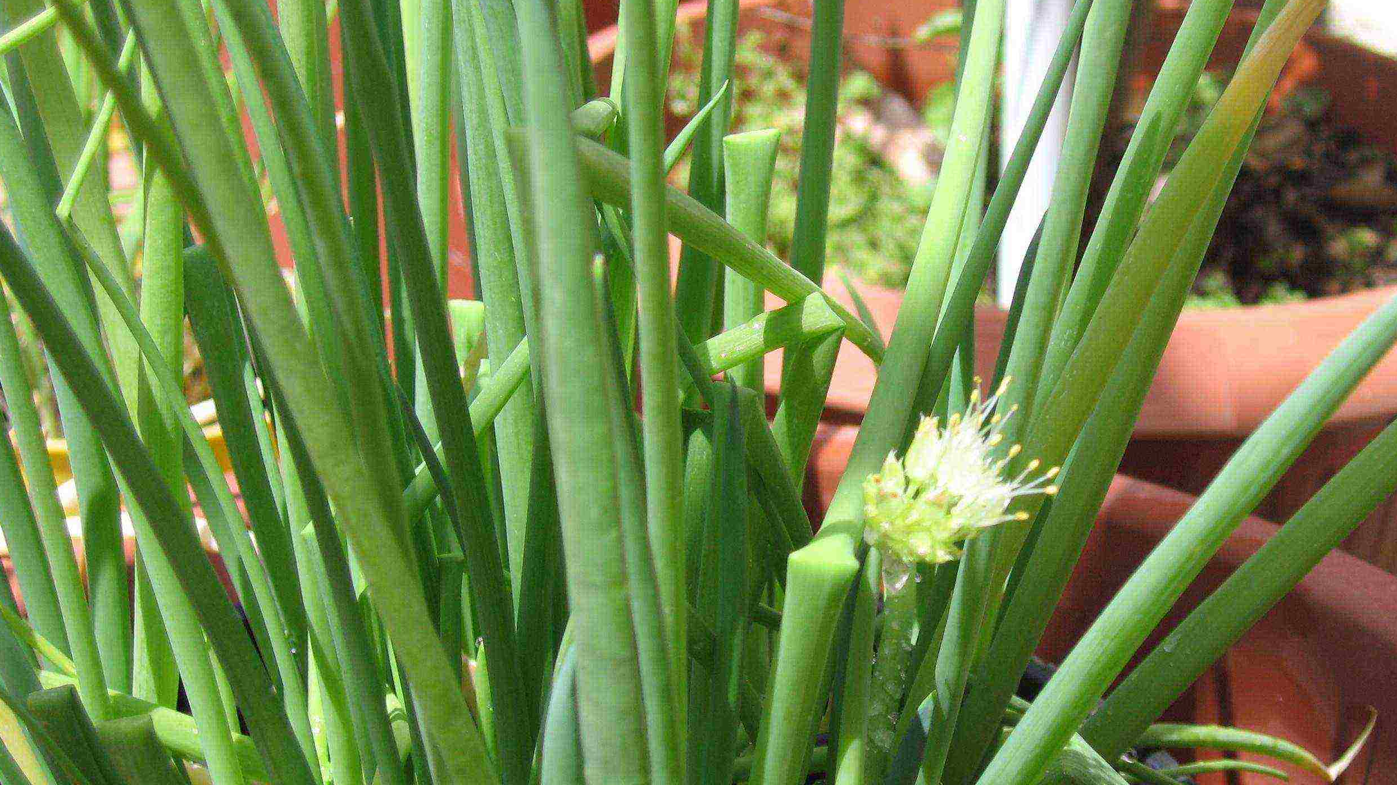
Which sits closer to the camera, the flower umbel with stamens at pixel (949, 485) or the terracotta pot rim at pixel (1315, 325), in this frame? the flower umbel with stamens
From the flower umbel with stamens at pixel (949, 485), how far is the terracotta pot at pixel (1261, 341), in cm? 30.8 centimeters
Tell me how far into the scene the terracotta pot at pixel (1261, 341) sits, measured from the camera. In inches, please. 24.5 inches
